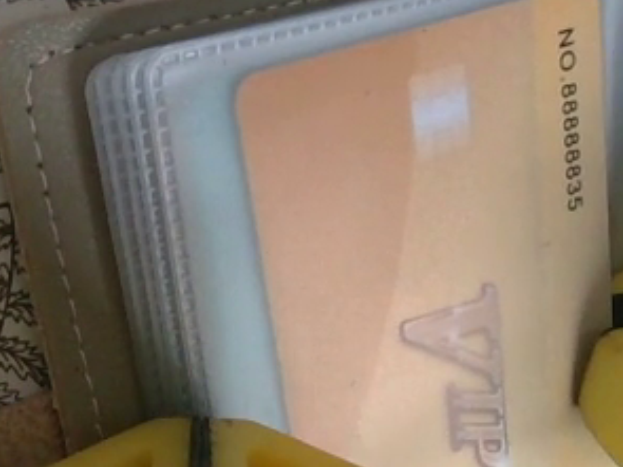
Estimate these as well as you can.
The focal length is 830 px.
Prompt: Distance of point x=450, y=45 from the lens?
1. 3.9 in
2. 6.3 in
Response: 1

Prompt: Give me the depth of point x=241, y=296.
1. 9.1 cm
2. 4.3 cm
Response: 1

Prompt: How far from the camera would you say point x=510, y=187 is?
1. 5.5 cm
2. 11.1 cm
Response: 2

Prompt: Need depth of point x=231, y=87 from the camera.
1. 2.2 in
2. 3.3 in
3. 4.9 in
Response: 2

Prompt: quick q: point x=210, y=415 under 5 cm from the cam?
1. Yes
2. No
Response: 2

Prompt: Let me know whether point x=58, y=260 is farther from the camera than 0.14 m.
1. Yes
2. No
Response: 2

